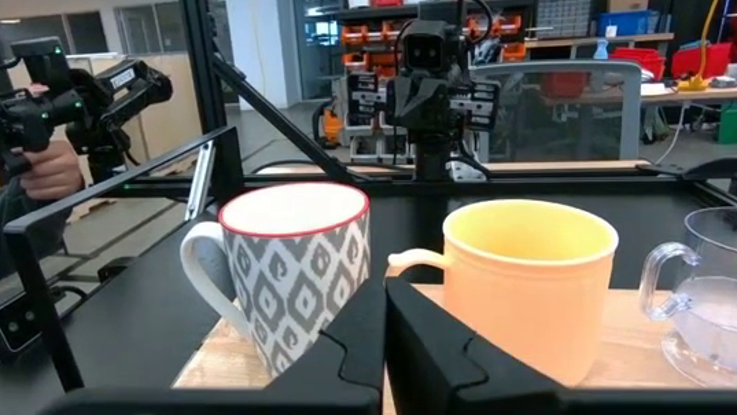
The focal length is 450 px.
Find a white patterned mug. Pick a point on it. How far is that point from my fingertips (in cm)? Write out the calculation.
Where the fingertips would meet: pixel (380, 294), depth ≈ 10.9 cm
White patterned mug: pixel (288, 231), depth ≈ 21.6 cm
Ahead = object depth - fingertip depth = 21.6 - 10.9 = 10.7 cm
Right of the fingertips ≈ -3.4 cm
Down from the fingertips ≈ -1.2 cm
Total distance = √(ahead² + right² + down²) = √(10.7² + (-3.4)² + (-1.2)²) = 11.3 cm
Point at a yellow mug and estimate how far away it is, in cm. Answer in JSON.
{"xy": [530, 265], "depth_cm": 19.9}
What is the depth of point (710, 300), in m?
0.231
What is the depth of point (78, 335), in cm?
40.0
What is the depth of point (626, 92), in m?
1.180
